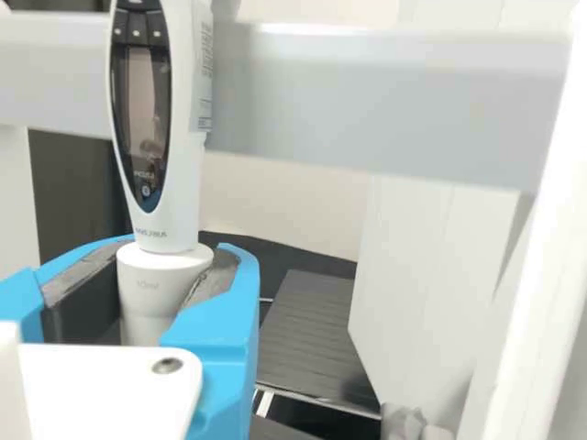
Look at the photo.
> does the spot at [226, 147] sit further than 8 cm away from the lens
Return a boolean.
true
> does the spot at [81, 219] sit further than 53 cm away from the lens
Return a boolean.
true
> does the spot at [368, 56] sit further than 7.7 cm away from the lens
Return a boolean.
true
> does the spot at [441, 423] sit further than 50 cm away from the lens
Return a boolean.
false
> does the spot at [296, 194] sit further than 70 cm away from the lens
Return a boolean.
true
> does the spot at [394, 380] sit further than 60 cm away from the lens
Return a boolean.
false
